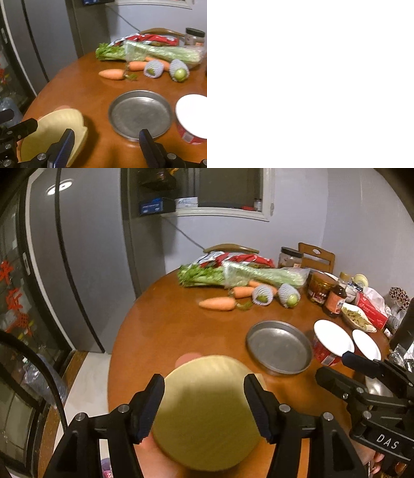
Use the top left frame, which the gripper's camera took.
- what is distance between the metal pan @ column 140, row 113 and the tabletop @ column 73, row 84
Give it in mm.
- It's about 237 millimeters.
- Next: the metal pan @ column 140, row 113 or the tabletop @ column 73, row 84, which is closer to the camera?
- Closer: the metal pan
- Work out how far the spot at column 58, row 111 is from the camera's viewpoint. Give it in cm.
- Around 25.9 centimeters.
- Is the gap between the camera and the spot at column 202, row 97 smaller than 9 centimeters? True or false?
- false
